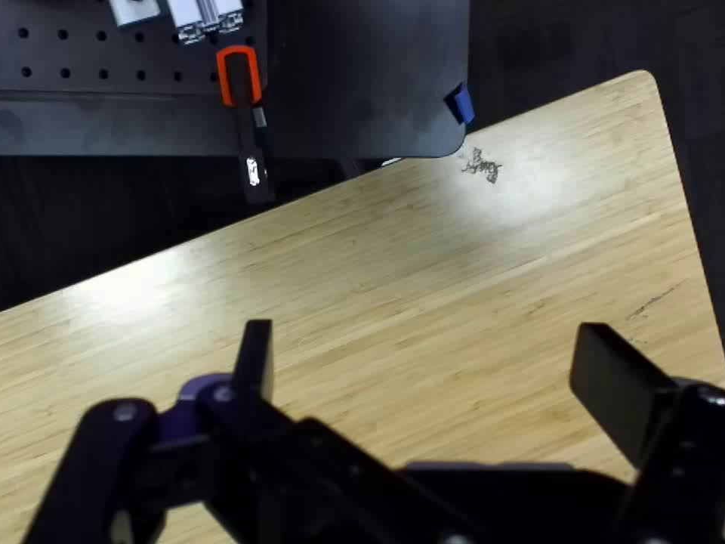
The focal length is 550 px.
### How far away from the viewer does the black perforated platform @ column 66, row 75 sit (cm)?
The depth is 39.0 centimeters.

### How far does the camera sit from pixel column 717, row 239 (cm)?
About 152.8 centimeters.

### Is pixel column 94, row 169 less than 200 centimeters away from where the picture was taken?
Yes.

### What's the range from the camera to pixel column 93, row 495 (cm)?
About 8.3 centimeters from the camera.

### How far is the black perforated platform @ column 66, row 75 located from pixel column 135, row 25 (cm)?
I'd say 6.2 centimeters.

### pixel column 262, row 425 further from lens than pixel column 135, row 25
No.

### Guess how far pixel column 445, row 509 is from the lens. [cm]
Roughly 7.8 centimeters from the viewpoint.

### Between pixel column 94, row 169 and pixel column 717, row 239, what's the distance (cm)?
That's roughly 157.2 centimeters.

